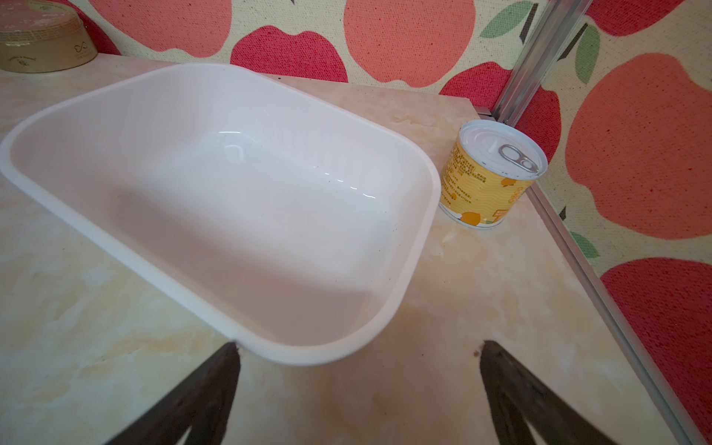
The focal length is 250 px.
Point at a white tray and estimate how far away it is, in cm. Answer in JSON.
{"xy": [256, 198], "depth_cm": 21.9}
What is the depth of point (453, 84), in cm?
41.0
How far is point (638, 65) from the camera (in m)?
0.279
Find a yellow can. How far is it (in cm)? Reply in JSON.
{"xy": [495, 164], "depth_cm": 20.4}
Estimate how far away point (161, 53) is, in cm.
36.3
